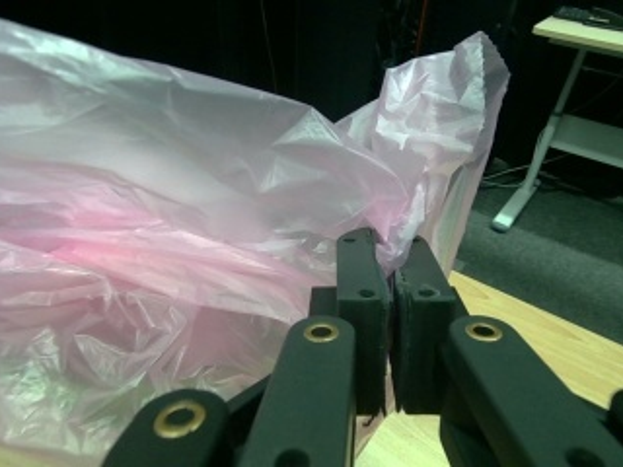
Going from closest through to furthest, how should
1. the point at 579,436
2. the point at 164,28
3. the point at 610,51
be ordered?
the point at 579,436
the point at 610,51
the point at 164,28

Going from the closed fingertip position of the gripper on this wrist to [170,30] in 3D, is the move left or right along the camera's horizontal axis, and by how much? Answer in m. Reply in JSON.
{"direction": "left", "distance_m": 0.470}

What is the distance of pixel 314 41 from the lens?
148.6cm

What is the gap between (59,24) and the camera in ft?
3.936

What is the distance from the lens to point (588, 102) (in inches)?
64.33

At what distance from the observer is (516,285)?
1.388m

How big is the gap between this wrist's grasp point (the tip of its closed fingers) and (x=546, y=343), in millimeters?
354

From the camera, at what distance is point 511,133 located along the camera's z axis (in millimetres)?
1830

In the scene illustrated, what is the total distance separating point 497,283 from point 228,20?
123.7 cm

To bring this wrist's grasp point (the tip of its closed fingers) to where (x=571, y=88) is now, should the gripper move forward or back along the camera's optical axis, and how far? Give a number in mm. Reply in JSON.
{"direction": "forward", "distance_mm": 1425}

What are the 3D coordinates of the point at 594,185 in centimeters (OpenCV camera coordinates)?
(129.5, -21.9, 182.9)

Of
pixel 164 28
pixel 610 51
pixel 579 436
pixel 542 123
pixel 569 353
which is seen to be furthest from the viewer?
pixel 542 123

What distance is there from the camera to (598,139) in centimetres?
158.2

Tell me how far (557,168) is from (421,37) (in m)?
0.862

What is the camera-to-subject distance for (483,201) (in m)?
1.787

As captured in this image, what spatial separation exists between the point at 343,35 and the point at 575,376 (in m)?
1.368

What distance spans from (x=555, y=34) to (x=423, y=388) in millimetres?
1468

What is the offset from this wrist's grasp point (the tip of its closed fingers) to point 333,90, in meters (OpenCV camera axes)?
(0.069, -0.542, 1.461)

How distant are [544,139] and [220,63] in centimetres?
129.9

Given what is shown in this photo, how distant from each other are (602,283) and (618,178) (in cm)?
65.3

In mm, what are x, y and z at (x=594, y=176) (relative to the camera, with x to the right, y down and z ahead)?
(1282, -260, 1810)

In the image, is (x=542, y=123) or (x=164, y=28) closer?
(x=164, y=28)

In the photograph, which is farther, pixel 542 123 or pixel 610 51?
pixel 542 123

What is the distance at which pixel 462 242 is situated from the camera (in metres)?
1.561

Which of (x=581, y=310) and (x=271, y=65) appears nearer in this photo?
(x=581, y=310)

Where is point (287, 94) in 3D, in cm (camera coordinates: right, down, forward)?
(-8.8, -52.8, 161.4)

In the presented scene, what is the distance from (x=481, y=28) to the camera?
1.470 m
